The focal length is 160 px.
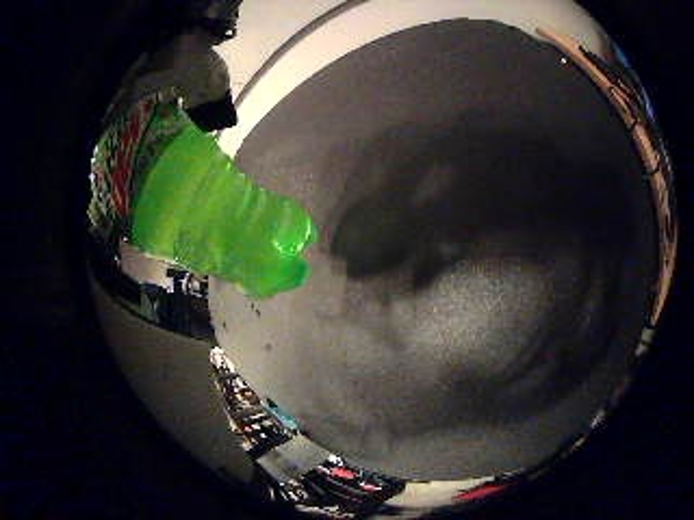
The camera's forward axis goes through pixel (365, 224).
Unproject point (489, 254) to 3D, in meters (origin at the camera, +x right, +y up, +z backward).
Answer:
(0.085, -0.027, -0.105)

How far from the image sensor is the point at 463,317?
0.101 m

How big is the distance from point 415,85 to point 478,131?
12.2 centimetres

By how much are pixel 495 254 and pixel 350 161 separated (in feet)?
0.590

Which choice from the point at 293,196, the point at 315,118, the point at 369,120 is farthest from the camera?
the point at 315,118

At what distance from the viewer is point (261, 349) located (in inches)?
7.29

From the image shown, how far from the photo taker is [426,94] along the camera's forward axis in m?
0.172

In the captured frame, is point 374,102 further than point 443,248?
Yes

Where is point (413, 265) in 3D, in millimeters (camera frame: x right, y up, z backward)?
(32, -38, -129)

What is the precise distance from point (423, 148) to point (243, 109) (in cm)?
82.0

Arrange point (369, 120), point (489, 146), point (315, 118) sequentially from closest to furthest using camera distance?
point (489, 146)
point (369, 120)
point (315, 118)

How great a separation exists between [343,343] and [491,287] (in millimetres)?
141

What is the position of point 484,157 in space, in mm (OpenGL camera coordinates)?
(98, 55, -124)

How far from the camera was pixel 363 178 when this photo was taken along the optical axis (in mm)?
177

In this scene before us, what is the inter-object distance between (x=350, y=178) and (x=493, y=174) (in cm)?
14.6

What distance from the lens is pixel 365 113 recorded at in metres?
0.211

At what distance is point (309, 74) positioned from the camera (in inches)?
16.57

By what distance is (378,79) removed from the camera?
0.228 meters

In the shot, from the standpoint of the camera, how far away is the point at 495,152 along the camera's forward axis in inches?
4.70

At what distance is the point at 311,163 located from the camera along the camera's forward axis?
0.233 m

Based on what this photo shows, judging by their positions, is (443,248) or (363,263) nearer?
(443,248)

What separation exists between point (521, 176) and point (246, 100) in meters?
0.878

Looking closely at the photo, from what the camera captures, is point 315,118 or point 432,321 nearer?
point 432,321
